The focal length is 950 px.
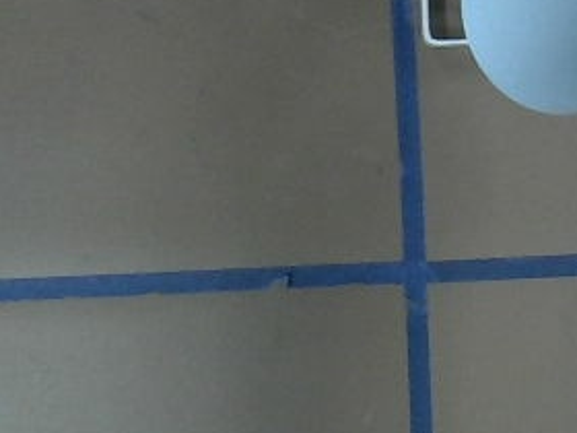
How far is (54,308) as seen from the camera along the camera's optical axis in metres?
0.428

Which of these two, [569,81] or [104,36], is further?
[104,36]

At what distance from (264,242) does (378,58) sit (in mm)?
93

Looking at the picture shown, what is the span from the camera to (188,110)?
0.415 meters

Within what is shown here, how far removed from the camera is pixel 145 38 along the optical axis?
413mm

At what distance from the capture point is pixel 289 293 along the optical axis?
0.421 meters

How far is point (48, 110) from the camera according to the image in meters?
0.419

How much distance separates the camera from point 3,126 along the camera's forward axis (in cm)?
42.1

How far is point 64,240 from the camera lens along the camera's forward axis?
424 mm

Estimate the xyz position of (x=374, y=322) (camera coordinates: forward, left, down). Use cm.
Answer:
(42.0, -3.8, 4.7)

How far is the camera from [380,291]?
41.8 cm

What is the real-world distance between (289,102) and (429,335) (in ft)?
0.391

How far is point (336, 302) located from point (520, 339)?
8.3 centimetres

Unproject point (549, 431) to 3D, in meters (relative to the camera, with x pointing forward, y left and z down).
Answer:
(0.420, -0.118, 0.097)

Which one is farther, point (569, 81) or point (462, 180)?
point (462, 180)

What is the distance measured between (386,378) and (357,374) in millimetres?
13

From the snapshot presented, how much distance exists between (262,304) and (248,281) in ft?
0.039

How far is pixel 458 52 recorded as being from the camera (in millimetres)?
404

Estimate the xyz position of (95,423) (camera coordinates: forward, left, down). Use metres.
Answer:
(0.433, 0.086, 0.093)

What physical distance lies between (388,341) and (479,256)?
0.180 feet

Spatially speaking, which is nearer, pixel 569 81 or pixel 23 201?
pixel 569 81
